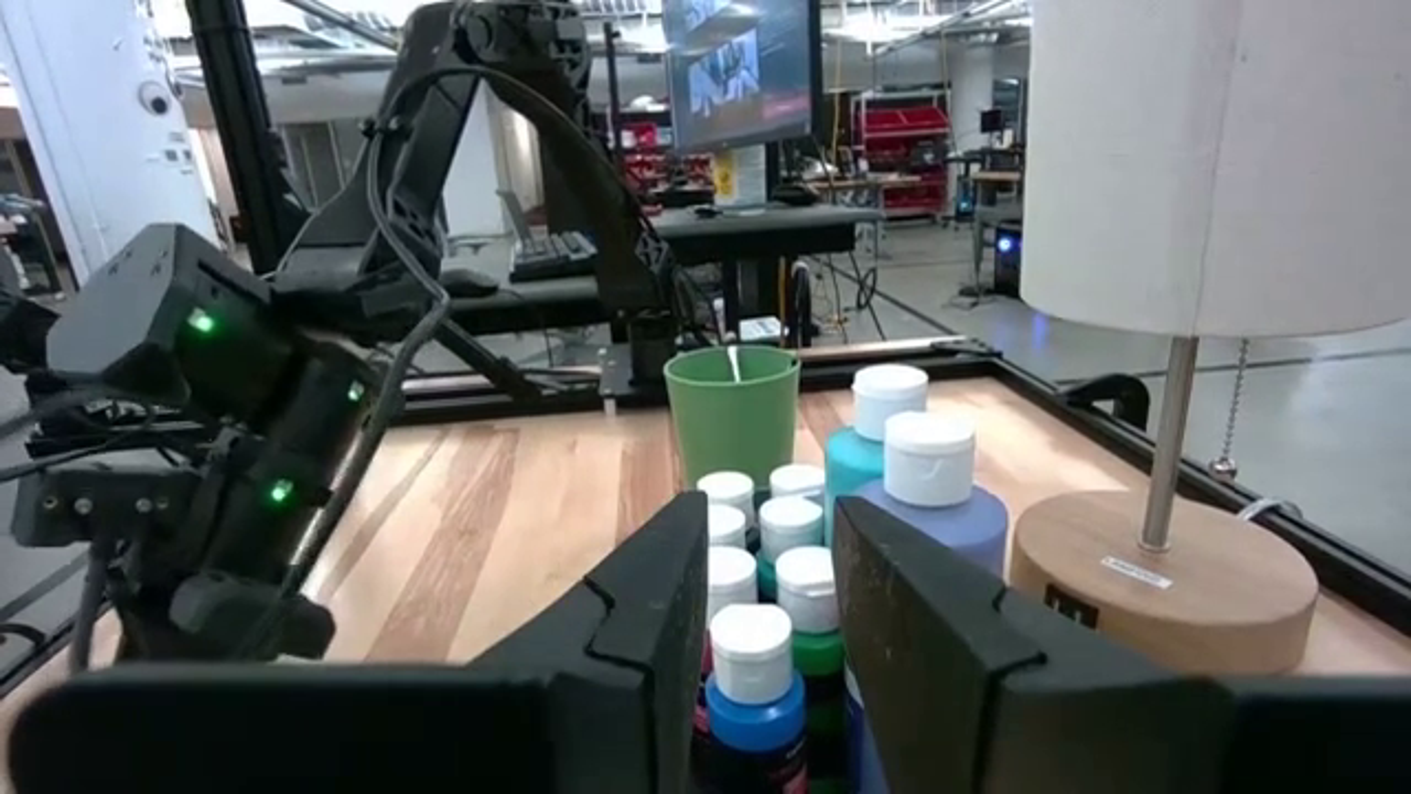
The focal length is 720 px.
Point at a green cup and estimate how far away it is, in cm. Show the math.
Location: (733, 417)
Opposite edges: (673, 416), (794, 416)
Span in pixels = 794 - 673 = 121 px
True span: about 7.5 cm
Distance from the camera = focal length * true span / span in pixels = 720 * 7.5 / 121 = 44.6 cm
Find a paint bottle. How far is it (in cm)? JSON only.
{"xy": [805, 563], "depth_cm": 26.4}
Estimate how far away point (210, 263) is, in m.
0.312
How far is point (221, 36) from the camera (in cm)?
64.1
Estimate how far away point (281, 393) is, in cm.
33.5
